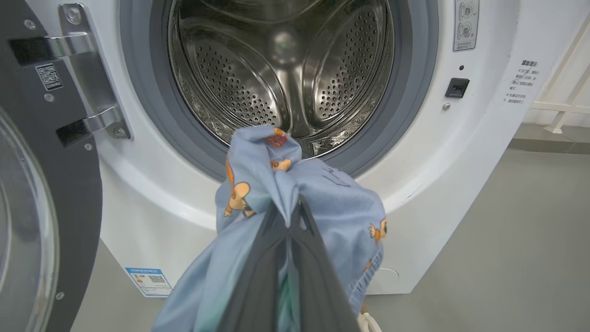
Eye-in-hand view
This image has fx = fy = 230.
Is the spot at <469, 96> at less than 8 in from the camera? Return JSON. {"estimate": false}
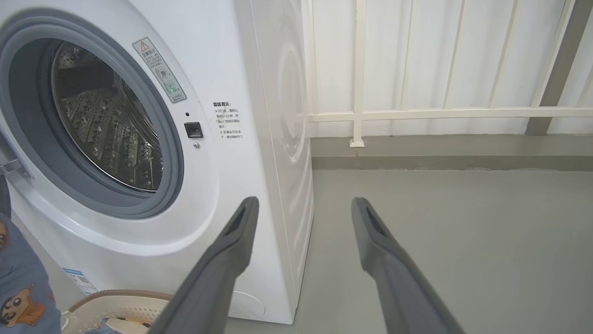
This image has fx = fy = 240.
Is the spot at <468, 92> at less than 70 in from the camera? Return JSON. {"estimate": true}
